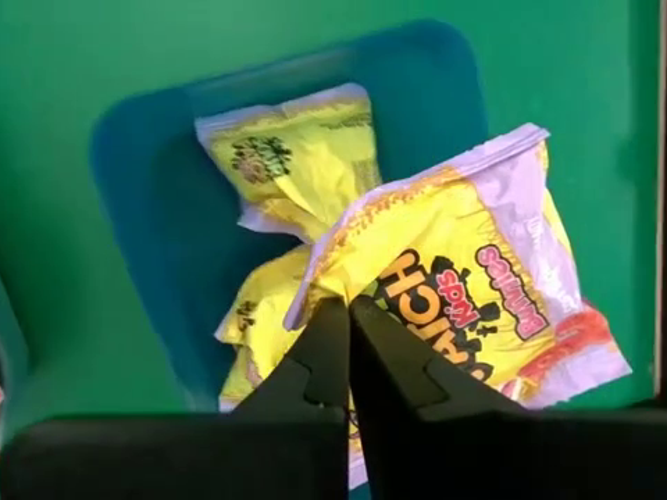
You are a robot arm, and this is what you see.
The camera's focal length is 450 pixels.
The distance between the lens and the yellow bag at (x=466, y=297) is ten centimetres.
The distance from the camera to the blue basket at (x=153, y=209) is nineteen centimetres.
The distance of the yellow bag at (x=466, y=297) from the blue basket at (x=153, y=209) is about fourteen centimetres.
As the crow flies, point (x=38, y=382) to point (x=264, y=254) is twelve centimetres.
distance from point (x=460, y=282) to point (x=421, y=297) is roughly one centimetre
The Euclidean distance from point (x=445, y=177) to point (x=513, y=271) measures three centimetres.
Of the two, point (x=38, y=382) and point (x=445, y=177), the farther is point (x=38, y=382).
